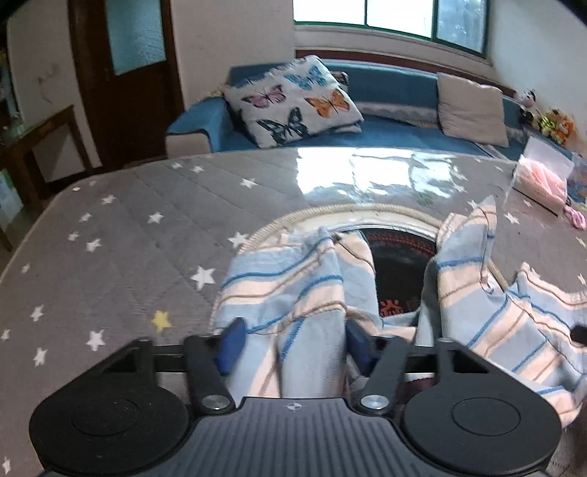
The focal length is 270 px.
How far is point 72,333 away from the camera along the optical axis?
0.654 feet

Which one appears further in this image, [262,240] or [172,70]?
[172,70]

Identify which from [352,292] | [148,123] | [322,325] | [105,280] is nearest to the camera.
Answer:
[322,325]

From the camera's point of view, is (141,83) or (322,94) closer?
(322,94)

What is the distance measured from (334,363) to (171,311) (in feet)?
0.516

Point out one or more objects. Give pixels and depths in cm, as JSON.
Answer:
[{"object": "round woven mat", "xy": [367, 217], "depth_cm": 31.0}, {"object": "butterfly cushion", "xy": [293, 98], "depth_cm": 119.7}]

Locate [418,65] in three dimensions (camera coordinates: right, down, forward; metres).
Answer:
(0.963, -1.492, 1.568)

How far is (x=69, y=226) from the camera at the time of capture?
32.5 centimetres

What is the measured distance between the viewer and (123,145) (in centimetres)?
179.1

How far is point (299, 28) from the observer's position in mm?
1595

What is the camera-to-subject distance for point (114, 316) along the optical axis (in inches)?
8.54

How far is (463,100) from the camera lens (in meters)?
1.326

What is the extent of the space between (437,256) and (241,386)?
0.169m

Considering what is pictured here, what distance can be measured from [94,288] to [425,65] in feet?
7.830

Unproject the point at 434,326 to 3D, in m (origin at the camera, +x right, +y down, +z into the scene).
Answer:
(0.106, 0.052, 0.183)

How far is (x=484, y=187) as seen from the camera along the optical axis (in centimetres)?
36.7

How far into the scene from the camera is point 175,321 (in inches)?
8.50

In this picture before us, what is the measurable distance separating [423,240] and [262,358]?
219 mm
